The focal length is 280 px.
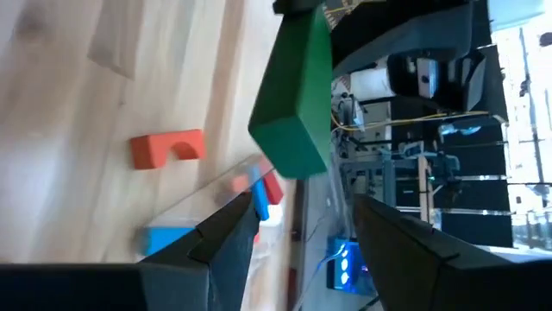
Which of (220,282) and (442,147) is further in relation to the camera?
(442,147)

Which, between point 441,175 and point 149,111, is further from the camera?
point 441,175

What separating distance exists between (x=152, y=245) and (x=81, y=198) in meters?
0.07

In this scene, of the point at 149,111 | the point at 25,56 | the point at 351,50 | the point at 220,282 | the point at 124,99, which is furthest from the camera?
the point at 149,111

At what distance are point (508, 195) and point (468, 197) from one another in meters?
0.36

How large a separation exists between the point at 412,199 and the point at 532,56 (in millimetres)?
2112

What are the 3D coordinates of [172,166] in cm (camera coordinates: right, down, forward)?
(-11.2, 1.0, 28.9)

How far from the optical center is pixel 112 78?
242mm

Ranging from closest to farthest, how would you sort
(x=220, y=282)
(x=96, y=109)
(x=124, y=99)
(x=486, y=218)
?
(x=220, y=282) → (x=96, y=109) → (x=124, y=99) → (x=486, y=218)

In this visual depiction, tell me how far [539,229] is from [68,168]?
151.45 inches

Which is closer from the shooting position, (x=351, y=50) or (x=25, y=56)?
(x=351, y=50)

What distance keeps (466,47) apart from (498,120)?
2705 millimetres

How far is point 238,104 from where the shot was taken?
386 mm

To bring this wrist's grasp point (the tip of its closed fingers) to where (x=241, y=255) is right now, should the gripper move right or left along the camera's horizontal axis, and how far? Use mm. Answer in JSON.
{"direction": "left", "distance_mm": 22}

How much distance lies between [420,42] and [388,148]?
3262 millimetres

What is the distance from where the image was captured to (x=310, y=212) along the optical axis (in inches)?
20.10

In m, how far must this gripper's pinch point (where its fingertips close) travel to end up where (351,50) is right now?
0.07

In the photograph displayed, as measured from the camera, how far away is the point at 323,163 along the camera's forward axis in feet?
0.26

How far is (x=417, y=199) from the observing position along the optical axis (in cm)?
295.1

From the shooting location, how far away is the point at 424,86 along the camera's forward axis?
0.18 m

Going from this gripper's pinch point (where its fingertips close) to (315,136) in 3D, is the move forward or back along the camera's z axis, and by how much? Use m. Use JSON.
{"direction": "back", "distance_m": 0.032}

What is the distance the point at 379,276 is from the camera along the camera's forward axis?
0.277 feet

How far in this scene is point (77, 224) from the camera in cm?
21.2

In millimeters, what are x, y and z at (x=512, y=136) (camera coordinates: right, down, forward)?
(2574, -220, 3095)

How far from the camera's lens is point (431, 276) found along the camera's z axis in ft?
0.20

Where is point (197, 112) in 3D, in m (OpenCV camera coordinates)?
(-0.096, -0.050, 0.322)

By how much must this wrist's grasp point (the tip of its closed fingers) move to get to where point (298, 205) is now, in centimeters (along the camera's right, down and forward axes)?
(2.1, 6.7, 39.3)
